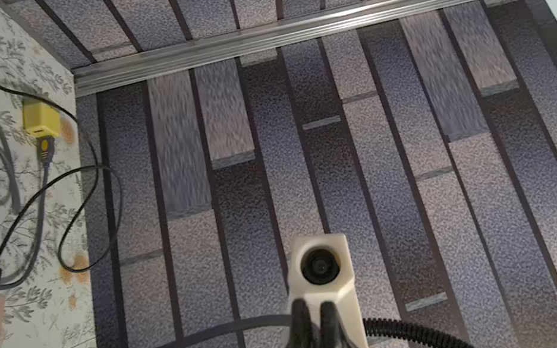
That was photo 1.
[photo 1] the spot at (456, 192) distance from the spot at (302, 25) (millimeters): 408
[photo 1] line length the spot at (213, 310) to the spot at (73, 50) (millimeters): 475
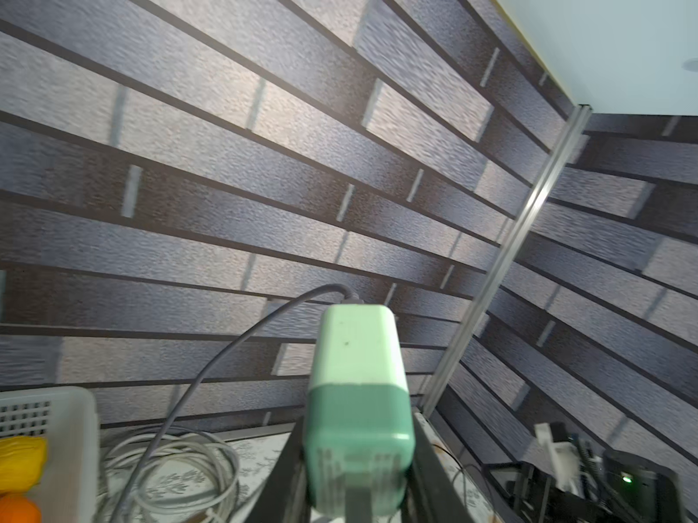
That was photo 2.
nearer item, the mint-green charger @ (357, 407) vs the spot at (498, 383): mint-green charger @ (357, 407)
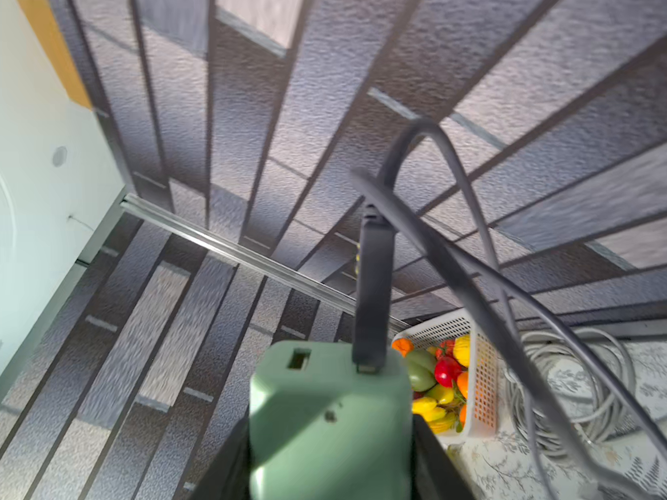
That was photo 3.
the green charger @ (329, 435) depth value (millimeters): 79
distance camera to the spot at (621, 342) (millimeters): 557
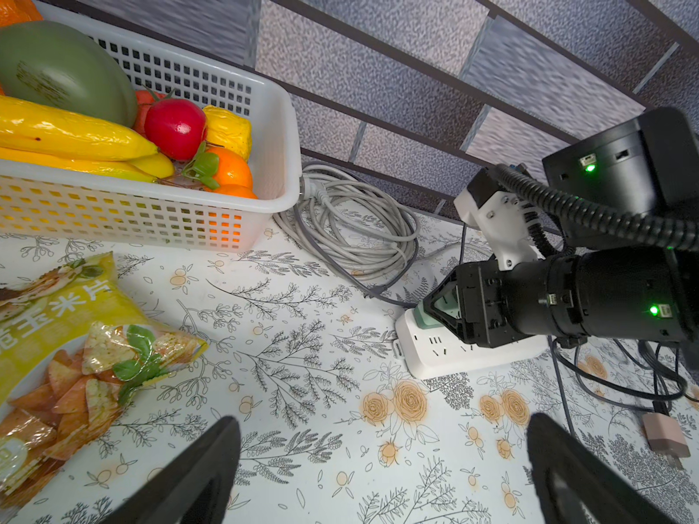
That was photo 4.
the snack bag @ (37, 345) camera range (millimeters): 212
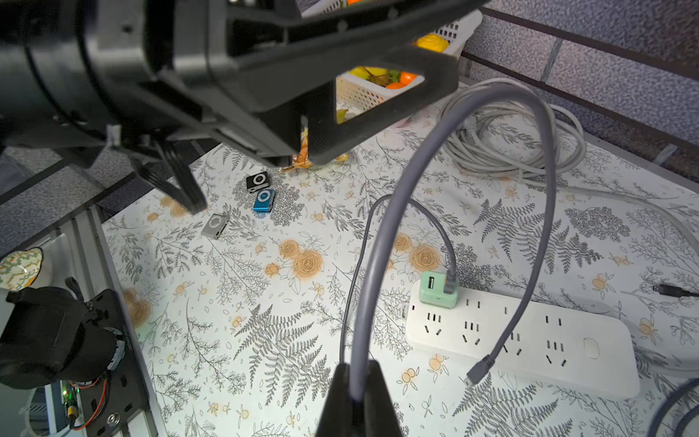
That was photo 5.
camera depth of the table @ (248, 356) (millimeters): 391
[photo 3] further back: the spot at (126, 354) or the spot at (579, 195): spot at (126, 354)
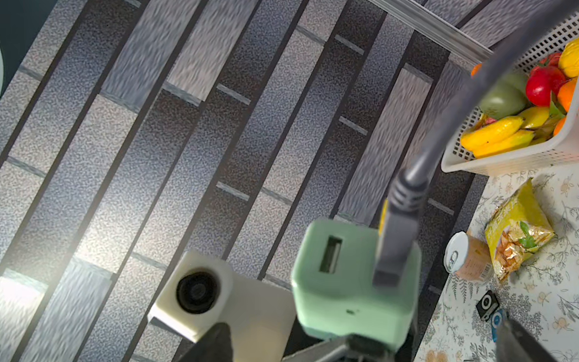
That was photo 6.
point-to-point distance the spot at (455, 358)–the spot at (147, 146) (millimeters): 704
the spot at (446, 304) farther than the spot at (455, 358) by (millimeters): 86
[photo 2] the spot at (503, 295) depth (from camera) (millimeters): 863
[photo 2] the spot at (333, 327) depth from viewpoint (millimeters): 91
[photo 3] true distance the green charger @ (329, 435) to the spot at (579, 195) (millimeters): 437
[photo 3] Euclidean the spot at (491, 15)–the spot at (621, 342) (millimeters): 546
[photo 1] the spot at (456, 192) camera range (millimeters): 684
